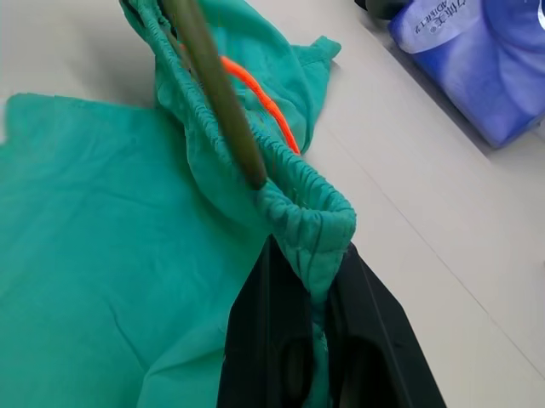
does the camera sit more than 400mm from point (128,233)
no
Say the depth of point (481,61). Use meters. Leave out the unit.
0.437
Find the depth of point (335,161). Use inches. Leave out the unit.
12.9
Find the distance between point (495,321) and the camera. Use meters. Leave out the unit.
0.302
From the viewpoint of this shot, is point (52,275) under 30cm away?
yes
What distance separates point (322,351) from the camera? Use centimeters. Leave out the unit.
6.5
